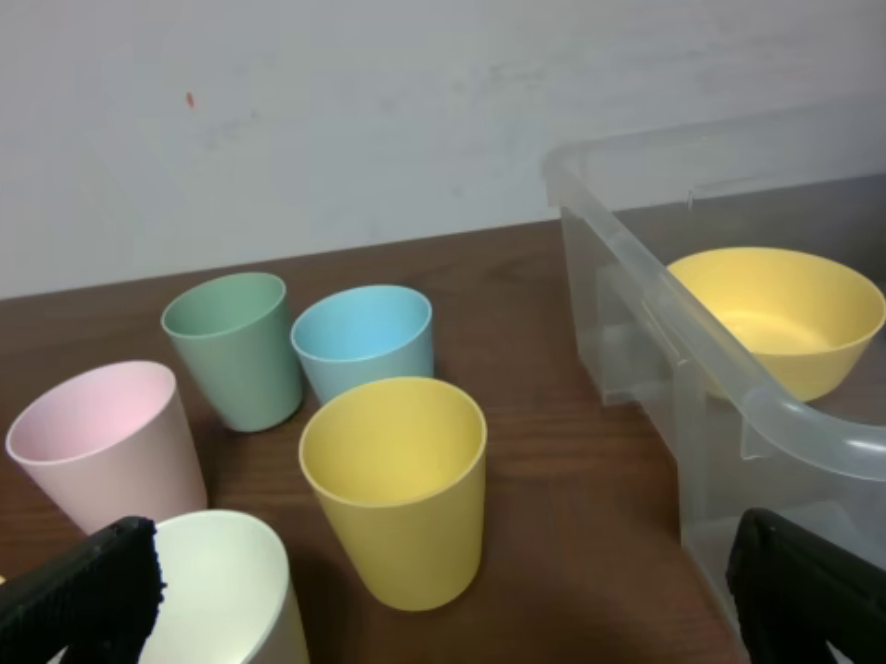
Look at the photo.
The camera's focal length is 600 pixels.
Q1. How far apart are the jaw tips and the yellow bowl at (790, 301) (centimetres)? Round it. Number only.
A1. 35

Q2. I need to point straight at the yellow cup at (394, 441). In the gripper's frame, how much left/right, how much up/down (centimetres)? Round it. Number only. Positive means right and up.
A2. -2, -10

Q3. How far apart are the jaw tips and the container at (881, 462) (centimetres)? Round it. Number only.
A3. 12

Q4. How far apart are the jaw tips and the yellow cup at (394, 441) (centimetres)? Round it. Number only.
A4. 19

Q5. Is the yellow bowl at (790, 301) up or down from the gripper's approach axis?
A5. down

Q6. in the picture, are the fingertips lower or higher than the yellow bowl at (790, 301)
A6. lower

